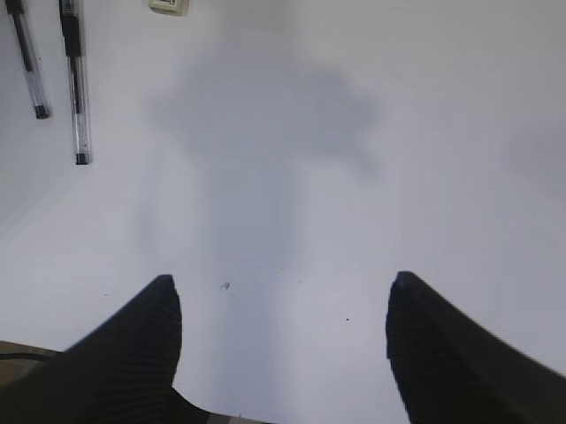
The depth of point x=372, y=139 is thirty-two centimetres.
From the camera's viewpoint, the closer of point x=168, y=316 and point x=38, y=92 is point x=168, y=316.
Of point x=38, y=350 and point x=100, y=380, the one farther from the camera is point x=38, y=350.
Measured from the camera, point x=80, y=329 is thirty-four centimetres away.
From the lens, point x=88, y=32 is about thirty-four centimetres away.
